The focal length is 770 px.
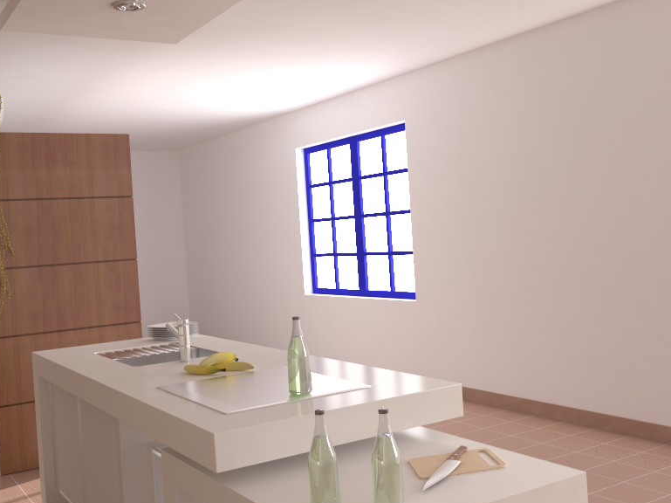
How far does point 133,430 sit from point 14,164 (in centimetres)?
235

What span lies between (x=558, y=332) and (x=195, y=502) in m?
3.22

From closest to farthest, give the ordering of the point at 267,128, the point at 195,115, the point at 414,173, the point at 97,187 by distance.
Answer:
1. the point at 97,187
2. the point at 414,173
3. the point at 195,115
4. the point at 267,128

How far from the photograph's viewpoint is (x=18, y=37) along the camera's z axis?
4301 millimetres

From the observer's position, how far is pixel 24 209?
14.9 ft

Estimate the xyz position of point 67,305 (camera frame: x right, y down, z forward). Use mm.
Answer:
(-1632, 327, 4661)

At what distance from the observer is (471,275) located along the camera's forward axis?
560cm

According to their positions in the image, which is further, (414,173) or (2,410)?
(414,173)

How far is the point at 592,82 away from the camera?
4.63 metres

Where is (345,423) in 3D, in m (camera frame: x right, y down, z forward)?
(0.03, 0.47, 2.13)

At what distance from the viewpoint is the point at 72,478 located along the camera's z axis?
3.37 metres

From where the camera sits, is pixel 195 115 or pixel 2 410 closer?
pixel 2 410

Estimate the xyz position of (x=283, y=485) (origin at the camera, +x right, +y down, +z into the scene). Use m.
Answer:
(-0.13, 0.59, 1.97)

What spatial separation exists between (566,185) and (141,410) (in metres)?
3.31

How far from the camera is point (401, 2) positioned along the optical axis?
13.7 feet

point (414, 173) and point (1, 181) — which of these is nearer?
point (1, 181)

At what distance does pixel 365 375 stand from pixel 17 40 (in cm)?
306

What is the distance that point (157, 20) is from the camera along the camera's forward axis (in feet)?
12.1

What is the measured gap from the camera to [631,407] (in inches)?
179

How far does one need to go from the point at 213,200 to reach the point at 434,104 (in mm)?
4101

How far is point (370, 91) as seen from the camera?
255 inches

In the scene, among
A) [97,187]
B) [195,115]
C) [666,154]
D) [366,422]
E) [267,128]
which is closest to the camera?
[366,422]

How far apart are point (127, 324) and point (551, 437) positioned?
105 inches
